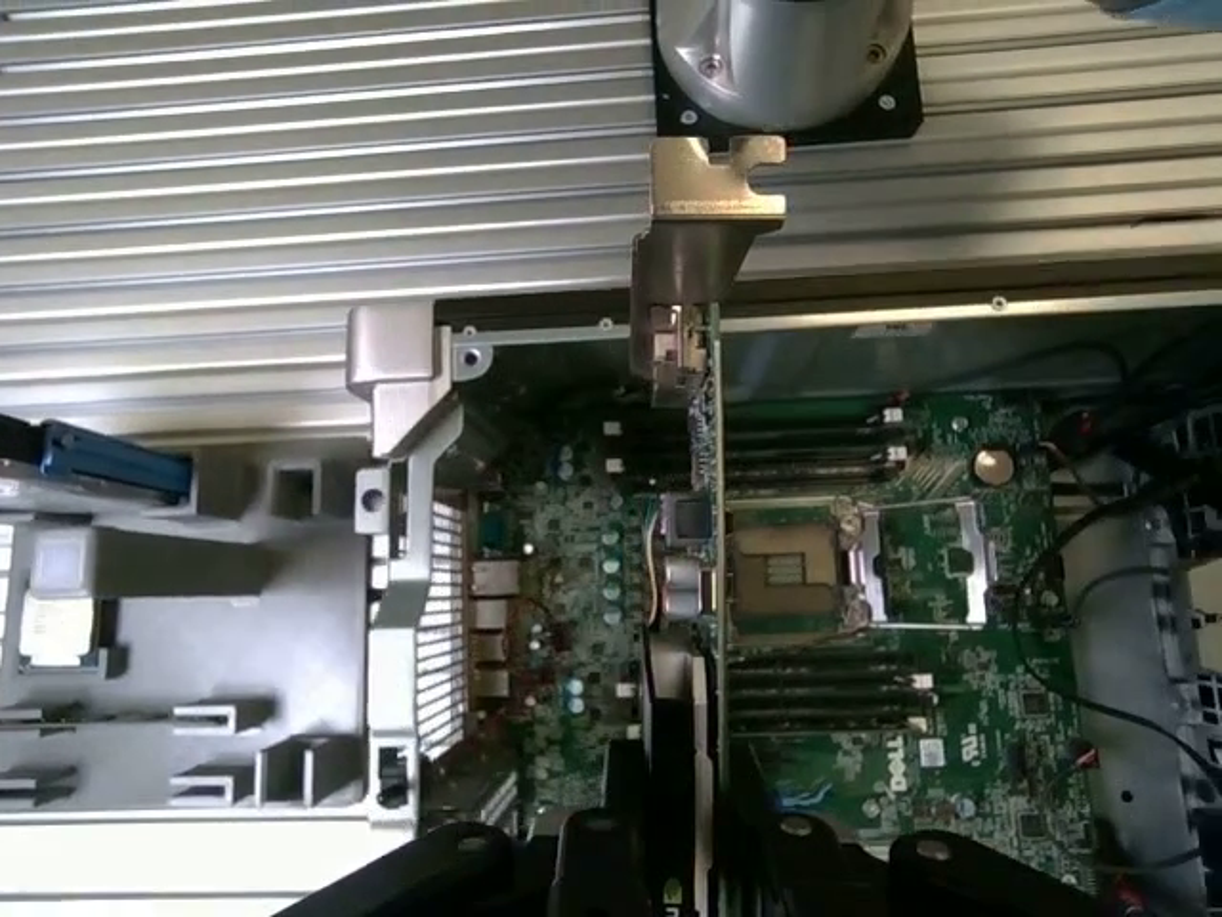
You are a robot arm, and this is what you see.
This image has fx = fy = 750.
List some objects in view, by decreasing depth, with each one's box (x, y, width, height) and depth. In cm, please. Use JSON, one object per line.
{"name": "silver cylindrical mount", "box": [655, 0, 258, 132], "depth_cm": 41.2}
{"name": "blue plastic part", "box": [777, 783, 55, 29], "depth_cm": 37.9}
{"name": "green computer motherboard", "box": [481, 394, 609, 491], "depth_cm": 34.9}
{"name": "blue plastic part", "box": [40, 422, 153, 80], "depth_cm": 32.7}

